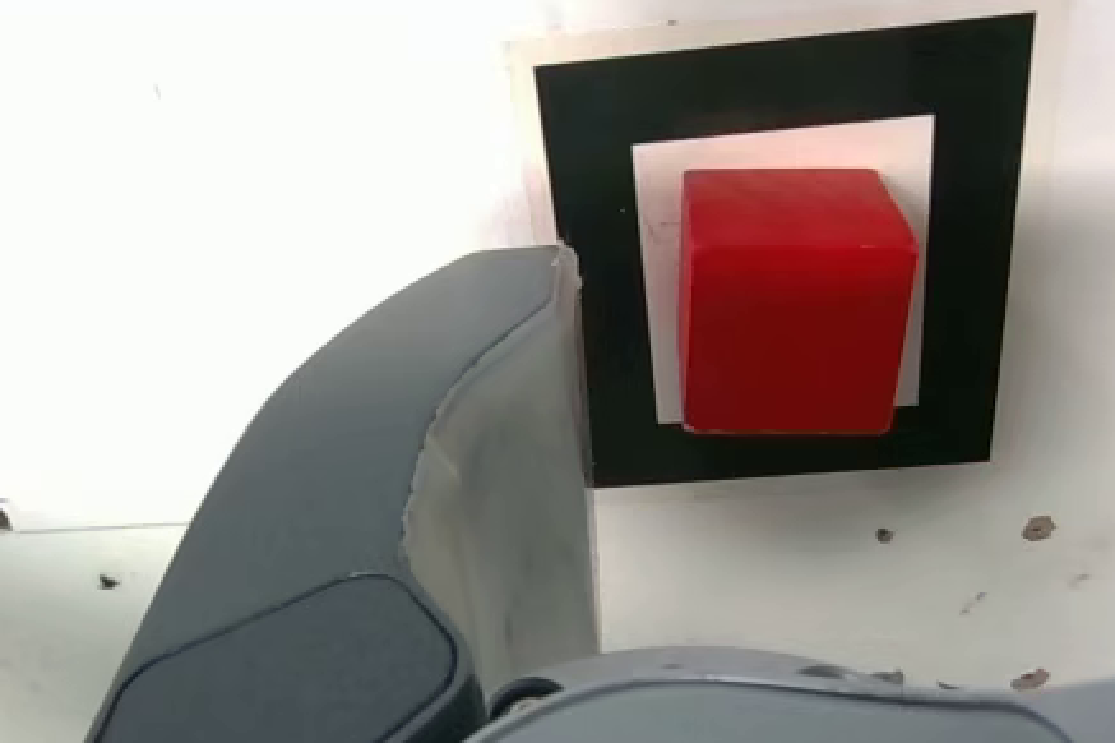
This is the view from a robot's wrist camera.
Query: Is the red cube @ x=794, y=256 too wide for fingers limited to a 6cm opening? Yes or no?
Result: No
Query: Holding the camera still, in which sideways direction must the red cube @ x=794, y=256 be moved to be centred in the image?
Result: left
